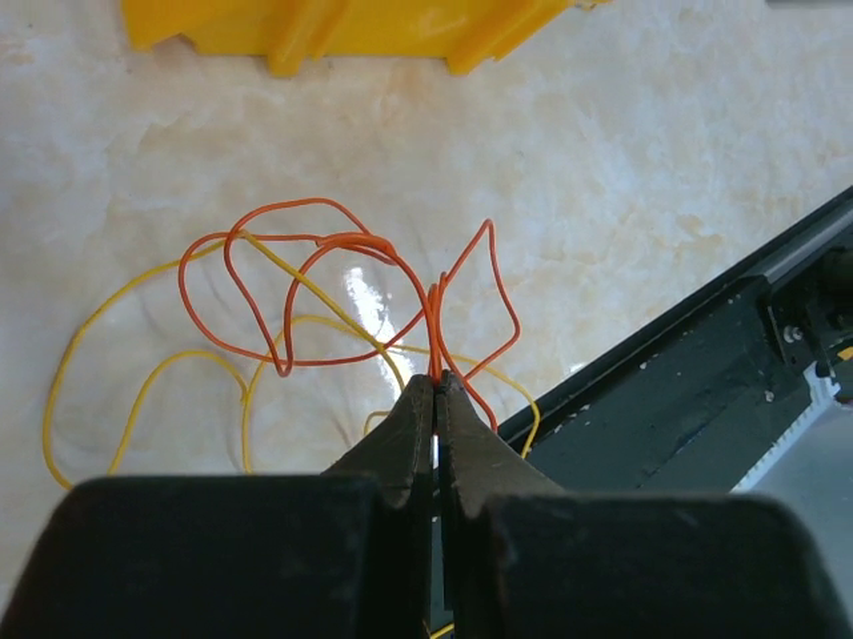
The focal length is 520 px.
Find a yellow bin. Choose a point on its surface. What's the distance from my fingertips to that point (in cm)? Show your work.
Where the fingertips would meet: pixel (436, 387), depth ≈ 14.9 cm
Yellow bin: pixel (467, 32), depth ≈ 22.8 cm
Forward = object depth − fingertip depth = 22.8 − 14.9 = 7.9 cm
Right of the fingertips ≈ 1.4 cm
Down from the fingertips ≈ -14.6 cm
Straight-line distance = √(forward² + right² + down²) = √(7.9² + 1.4² + (-14.6)²) = 16.7 cm
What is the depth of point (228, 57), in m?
0.212
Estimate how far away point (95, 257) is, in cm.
18.8
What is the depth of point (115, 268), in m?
0.191
